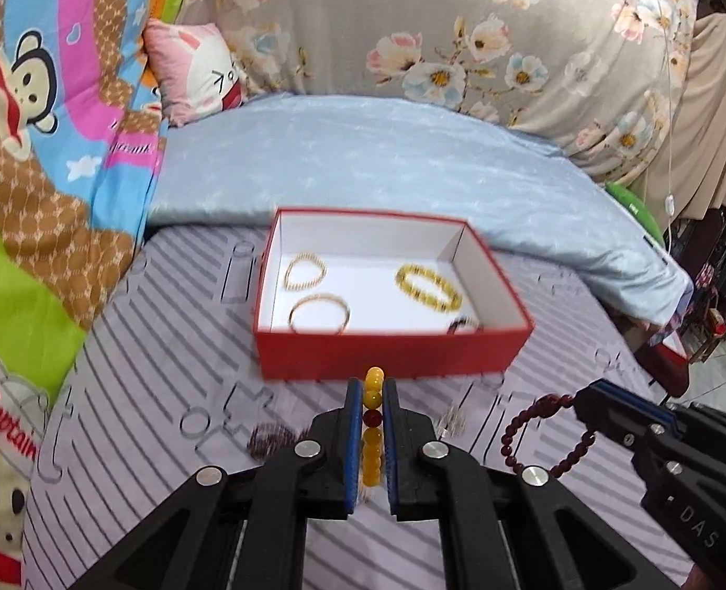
quick check: the point at (245, 391) or the point at (630, 264) closer to cam?
point at (245, 391)

i need the depth for the pale blue pillow at (371, 157)
(Unit: mm)
581

The striped grey bedcover at (162, 361) is how far from the camera? (Unit: mm)
245

Which would the camera see as farther away: the point at (495, 210) or the open red box at (392, 364)?
point at (495, 210)

Which is closer: the point at (431, 552), the point at (184, 184)?
point at (431, 552)

